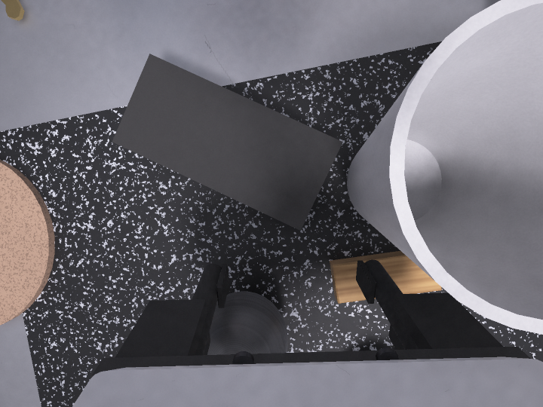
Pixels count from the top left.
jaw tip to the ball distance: 1.2 inches
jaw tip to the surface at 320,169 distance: 1.9 inches
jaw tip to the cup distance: 3.5 inches
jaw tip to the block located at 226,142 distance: 2.6 inches
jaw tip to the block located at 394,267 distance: 2.0 inches
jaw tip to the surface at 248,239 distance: 1.3 inches
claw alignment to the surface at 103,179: 4.0 inches to the left / 1.3 inches up
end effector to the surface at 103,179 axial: 1.6 inches
